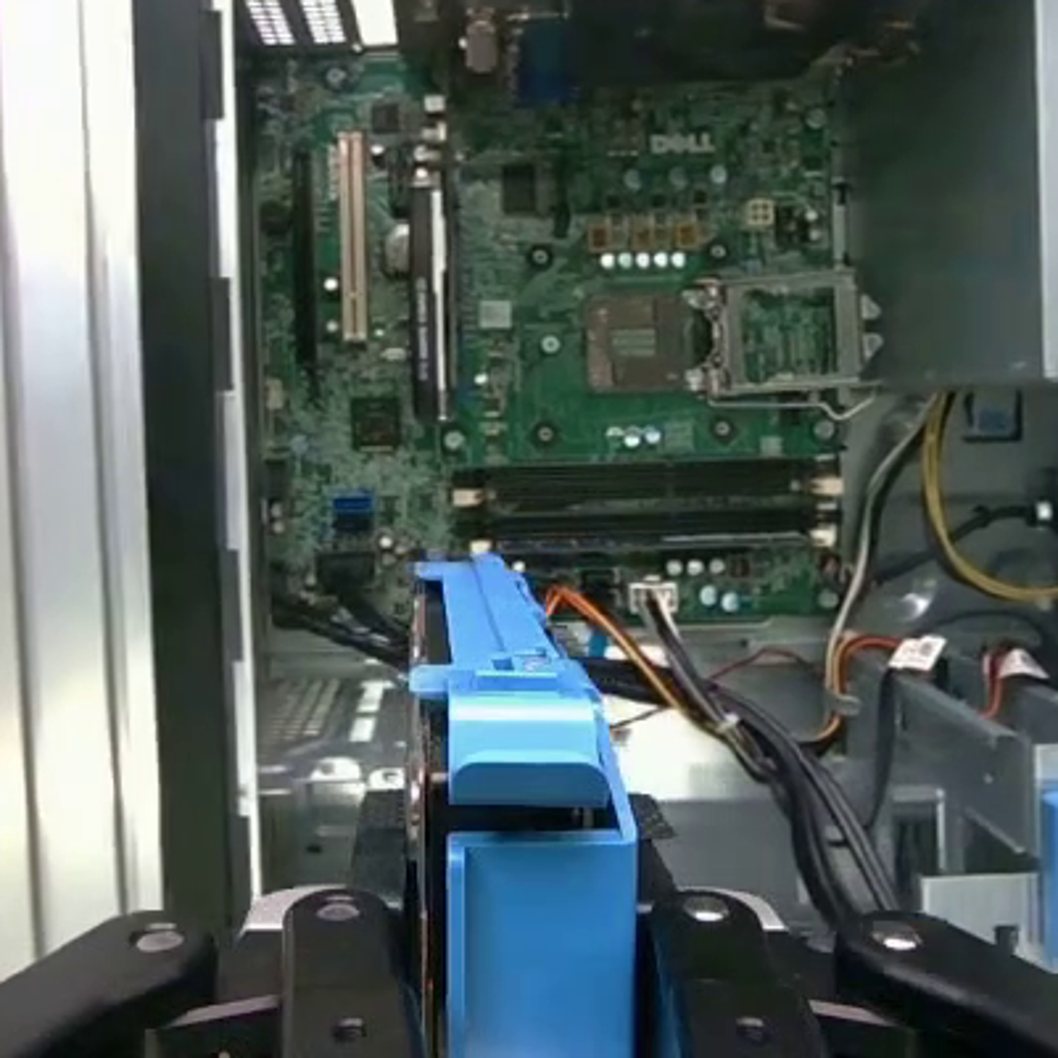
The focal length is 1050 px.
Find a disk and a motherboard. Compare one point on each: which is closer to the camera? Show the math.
Disk: at (521, 758), depth ≈ 11.7 cm
Motherboard: at (600, 320), depth ≈ 44.2 cm
Compare the depths: 11.7 < 44.2
Answer: disk
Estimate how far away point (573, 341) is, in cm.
44.4
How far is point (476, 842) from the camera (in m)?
0.12
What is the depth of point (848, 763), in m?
0.41
